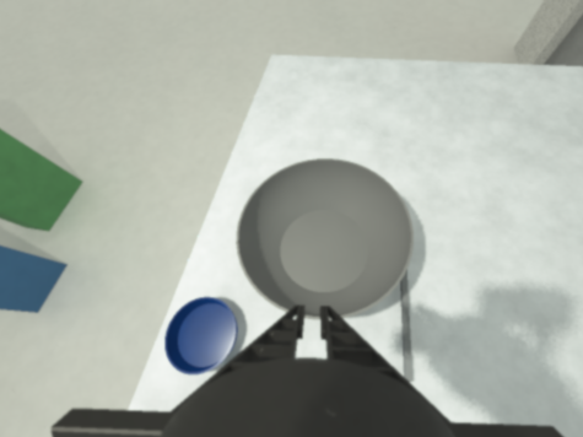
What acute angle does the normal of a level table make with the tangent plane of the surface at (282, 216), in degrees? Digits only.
41

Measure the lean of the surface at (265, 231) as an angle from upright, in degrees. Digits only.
36

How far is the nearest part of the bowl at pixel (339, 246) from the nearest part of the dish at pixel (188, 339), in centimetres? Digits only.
6.6

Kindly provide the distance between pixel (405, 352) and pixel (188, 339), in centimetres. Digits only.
33.0

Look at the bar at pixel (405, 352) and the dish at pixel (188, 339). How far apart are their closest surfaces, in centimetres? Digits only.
24.8

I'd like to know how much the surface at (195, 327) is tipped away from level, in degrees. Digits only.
0

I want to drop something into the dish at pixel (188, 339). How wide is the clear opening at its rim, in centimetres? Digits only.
10.2

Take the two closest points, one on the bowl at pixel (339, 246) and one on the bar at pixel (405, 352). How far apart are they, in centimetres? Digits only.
3.3

